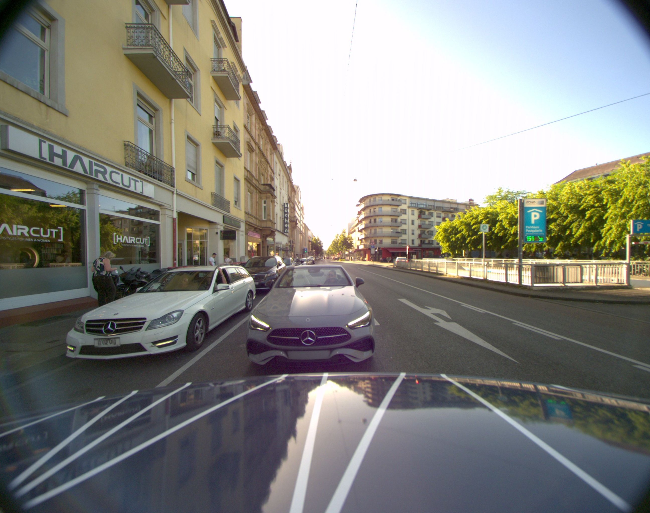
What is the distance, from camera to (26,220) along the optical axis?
9126 millimetres

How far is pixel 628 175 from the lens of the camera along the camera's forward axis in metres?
13.9

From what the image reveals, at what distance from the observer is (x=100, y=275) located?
19.8ft

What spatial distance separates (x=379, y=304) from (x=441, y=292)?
13.7 feet

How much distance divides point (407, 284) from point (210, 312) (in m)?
10.9

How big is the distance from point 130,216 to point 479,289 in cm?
1748

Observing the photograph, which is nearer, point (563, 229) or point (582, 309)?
point (582, 309)

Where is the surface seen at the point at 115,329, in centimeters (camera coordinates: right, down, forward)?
(-301, 100, 326)

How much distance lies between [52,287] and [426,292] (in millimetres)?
12431

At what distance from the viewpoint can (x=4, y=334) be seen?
4.73 meters

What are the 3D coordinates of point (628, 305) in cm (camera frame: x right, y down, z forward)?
(941, 146, 710)

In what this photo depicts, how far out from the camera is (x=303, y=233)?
7064 centimetres

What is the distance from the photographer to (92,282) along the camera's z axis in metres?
6.03

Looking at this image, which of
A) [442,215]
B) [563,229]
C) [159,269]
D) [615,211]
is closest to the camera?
[159,269]

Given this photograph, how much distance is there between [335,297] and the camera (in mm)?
4020

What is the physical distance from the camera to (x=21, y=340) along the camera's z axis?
445cm

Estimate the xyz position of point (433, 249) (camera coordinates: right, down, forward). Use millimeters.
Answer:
(31937, -2964, 68224)

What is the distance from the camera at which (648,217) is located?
13077mm

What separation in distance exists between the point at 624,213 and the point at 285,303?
73.5ft

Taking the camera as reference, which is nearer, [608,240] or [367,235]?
[608,240]

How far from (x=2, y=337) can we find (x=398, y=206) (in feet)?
214

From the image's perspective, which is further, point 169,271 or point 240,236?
point 240,236

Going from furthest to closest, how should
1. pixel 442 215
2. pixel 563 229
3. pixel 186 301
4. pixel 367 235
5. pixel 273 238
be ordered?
1. pixel 442 215
2. pixel 367 235
3. pixel 273 238
4. pixel 563 229
5. pixel 186 301
